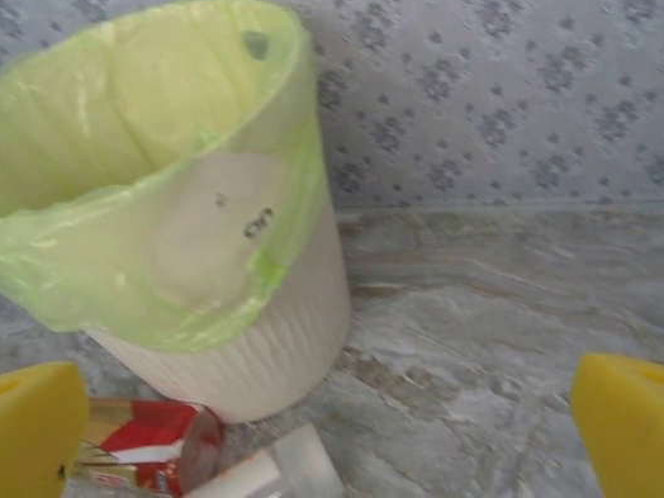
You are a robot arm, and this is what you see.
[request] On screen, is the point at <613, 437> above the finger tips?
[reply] No.
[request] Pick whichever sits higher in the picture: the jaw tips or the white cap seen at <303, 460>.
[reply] The jaw tips are higher in the picture.
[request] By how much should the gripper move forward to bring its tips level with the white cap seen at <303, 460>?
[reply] 18.1 centimetres from the fingertips.
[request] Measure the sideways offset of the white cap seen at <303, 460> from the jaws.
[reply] Roughly 1.6 centimetres left.
